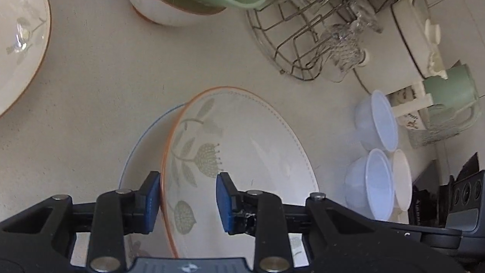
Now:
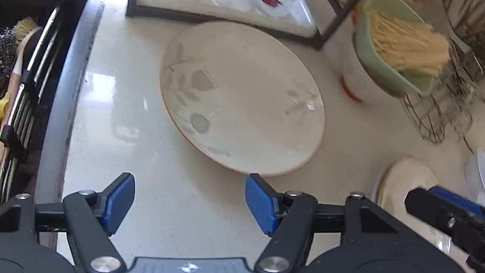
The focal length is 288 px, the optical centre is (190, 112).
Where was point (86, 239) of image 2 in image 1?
on the gripper
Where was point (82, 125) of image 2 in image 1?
out of view
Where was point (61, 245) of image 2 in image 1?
out of view
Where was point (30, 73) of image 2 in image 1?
out of view
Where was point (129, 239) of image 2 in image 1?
out of view
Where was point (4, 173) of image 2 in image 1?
out of view
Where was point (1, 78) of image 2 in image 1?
out of view
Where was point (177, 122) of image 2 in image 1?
out of view
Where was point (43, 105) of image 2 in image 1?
out of view
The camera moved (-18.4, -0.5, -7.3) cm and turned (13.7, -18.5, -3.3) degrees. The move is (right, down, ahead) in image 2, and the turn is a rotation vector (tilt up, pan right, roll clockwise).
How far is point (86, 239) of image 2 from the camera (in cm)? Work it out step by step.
In image 1: it moves with the camera, so can't triangulate
Depth ≈ 6.8 cm
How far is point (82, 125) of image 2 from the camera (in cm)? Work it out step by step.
In image 1: out of view, so can't triangulate
Depth ≈ 25.4 cm
